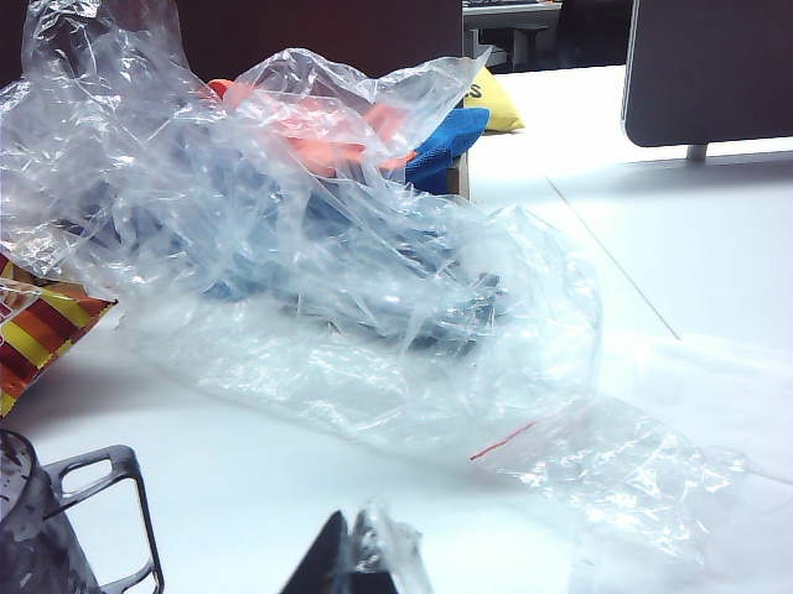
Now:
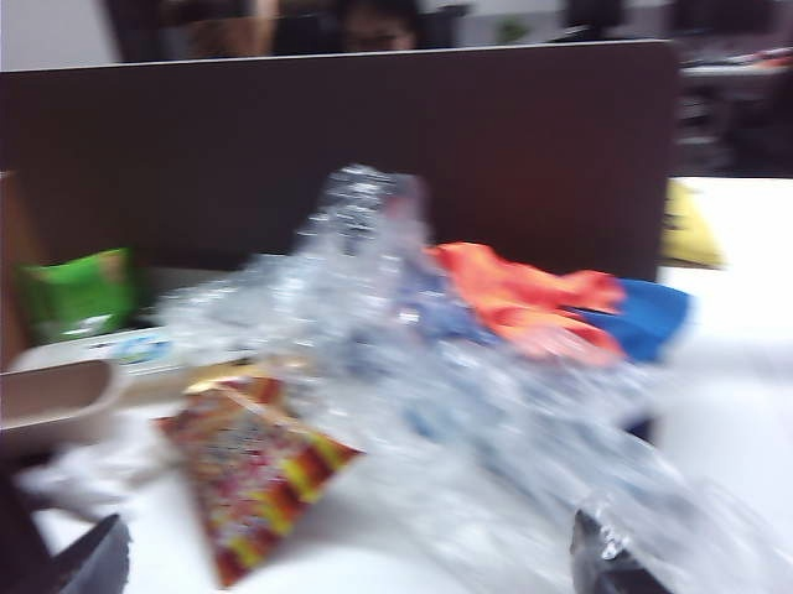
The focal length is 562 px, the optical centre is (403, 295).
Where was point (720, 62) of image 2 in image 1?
[512, 2]
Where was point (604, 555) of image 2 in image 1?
on the gripper
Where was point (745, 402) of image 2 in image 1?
[545, 217]
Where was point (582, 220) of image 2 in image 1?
[369, 63]
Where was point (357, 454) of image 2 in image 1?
[110, 306]
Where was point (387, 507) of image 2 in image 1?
[163, 366]
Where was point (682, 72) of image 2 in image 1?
out of view
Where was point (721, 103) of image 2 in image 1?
[516, 38]
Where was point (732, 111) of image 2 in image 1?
[526, 46]
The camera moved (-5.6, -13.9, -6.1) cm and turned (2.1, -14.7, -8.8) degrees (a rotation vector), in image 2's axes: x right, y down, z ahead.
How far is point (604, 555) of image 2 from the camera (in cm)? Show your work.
Match in image 1: it moves with the camera, so can't triangulate
Depth ≈ 8.3 cm
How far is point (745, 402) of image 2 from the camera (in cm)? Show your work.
Match in image 1: (545, 217)
Lens distortion: small
With the camera's turn undone = (545, 217) rotated by (-2.1, 14.7, 8.8) degrees = (722, 267)
Parallax in y = 267 - 402 = -135 px
Pixels from centre = 267 - 295 = -28 px
Depth = (focal length * move down - pixels from centre * move ahead) / parallax = (562 * (-13.9) - (-28) * (-6.1)) / (-135) = (-7811.8 - 170.8) / (-135) = -7982.6 / (-135) = 59.1 cm
